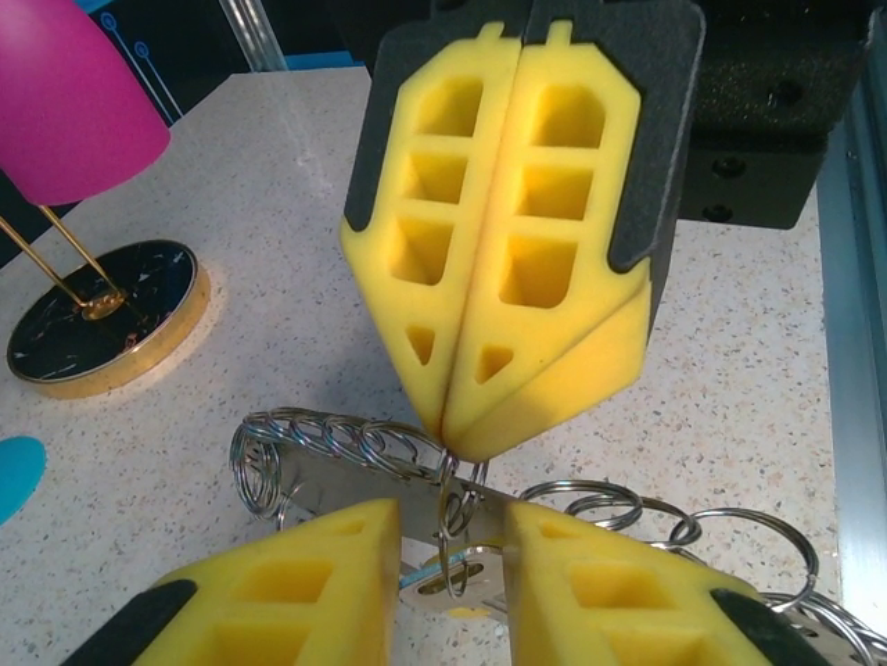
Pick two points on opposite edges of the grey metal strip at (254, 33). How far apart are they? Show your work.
True size: about 4.9 cm
Endpoints: (239, 41), (270, 26)
Size in the image = sqrt((270 - 239)^2 + (41 - 26)^2) = 34 px
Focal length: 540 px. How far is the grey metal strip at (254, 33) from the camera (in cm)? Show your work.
Distance from the camera = focal length * true size / size in the image = 540 * 4.9 / 34 = 77.8 cm
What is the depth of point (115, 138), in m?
0.271
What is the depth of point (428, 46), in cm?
9.0
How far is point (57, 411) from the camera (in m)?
0.383
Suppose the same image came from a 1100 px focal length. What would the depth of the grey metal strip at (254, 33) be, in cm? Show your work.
Distance from the camera = focal length * true size / size in the image = 1100 * 4.9 / 34 = 158.5 cm
